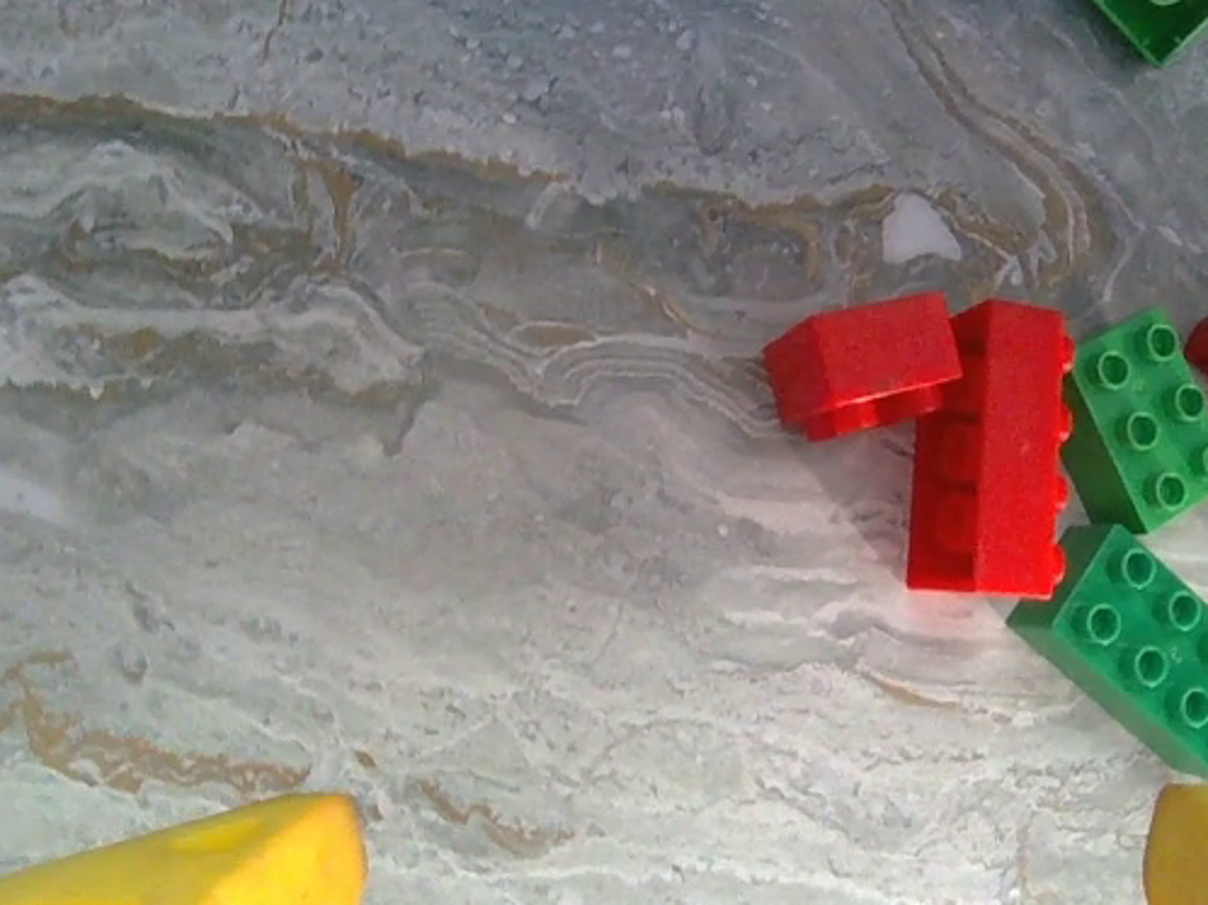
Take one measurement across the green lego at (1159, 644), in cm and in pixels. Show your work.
Actual span ~ 3.5 cm
Edge pixels: (1104, 710), (1199, 599)
Apparent span = sqrt((1199 - 1104)**2 + (710 - 599)**2) = 146 px
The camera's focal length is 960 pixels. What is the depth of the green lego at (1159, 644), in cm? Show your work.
Depth = focal length * actual span / apparent span = 960 * 3.5 / 146 = 23.0 cm
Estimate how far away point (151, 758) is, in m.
0.181
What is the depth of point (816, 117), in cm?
23.2
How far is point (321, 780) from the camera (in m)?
0.189
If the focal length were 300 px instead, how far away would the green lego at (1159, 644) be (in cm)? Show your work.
Depth = focal length * actual span / apparent span = 300 * 3.5 / 146 = 7.2 cm
